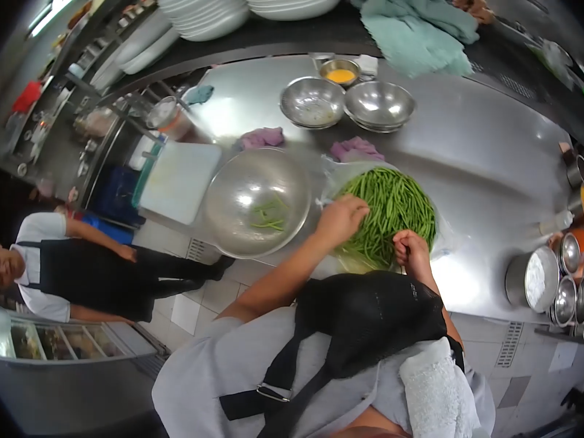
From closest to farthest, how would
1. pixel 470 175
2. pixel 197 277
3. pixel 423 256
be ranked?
1. pixel 423 256
2. pixel 470 175
3. pixel 197 277

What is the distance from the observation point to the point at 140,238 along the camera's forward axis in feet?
7.403

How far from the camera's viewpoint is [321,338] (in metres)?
0.227

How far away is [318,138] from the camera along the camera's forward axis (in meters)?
1.102

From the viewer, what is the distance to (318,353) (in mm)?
203

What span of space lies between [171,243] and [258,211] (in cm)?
165.3

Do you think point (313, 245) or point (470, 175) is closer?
point (313, 245)

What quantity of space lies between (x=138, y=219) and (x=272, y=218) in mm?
2222

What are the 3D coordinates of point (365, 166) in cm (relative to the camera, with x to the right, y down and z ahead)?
(19.7, -14.2, 57.2)

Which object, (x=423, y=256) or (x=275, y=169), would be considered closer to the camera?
(x=423, y=256)

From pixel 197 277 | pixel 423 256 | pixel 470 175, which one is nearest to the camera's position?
pixel 423 256

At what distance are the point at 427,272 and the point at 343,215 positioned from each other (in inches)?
8.76

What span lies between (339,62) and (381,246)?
76.6cm

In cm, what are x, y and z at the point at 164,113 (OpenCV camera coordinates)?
(-59.2, -48.6, 83.6)

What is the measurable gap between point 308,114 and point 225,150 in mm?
358

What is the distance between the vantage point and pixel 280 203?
0.741 meters

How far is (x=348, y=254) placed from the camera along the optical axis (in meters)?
0.556

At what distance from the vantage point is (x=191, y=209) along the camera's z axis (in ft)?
2.822

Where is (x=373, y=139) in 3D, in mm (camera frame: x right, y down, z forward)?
(328, -324, 830)

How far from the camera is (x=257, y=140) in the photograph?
82.3cm

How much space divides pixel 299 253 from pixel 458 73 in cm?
43.4

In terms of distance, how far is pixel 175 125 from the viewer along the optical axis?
0.980 metres
